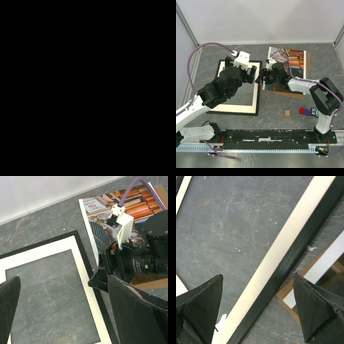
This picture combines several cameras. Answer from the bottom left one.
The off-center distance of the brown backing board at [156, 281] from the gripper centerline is 10.8 in right.
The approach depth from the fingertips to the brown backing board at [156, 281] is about 6.0 in.
